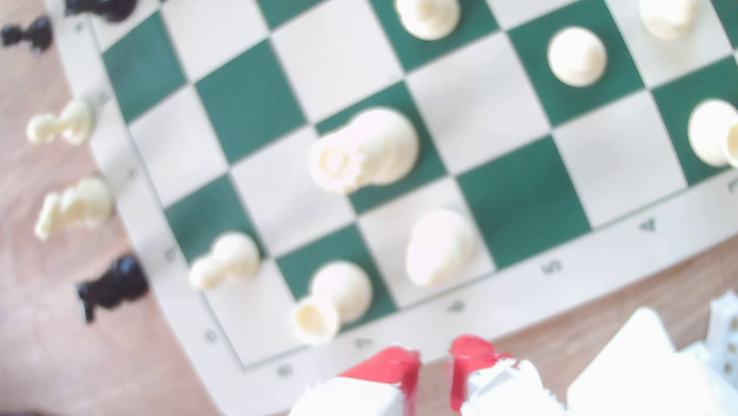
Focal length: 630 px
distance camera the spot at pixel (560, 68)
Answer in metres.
~0.187 metres
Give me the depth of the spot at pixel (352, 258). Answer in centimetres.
~22.3 centimetres
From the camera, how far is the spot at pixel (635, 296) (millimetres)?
~202 millimetres
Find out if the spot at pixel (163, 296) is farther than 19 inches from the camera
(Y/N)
N
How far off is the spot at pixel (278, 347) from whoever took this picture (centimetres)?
~23.7 centimetres
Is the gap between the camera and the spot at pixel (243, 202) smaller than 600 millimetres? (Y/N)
Y
